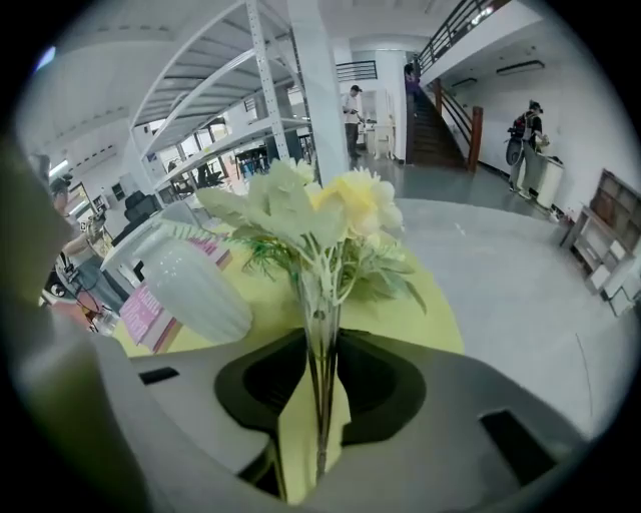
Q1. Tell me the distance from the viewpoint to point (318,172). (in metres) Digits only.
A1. 1.22

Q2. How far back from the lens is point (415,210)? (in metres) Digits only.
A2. 1.34

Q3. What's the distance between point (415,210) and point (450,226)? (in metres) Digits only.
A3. 0.45

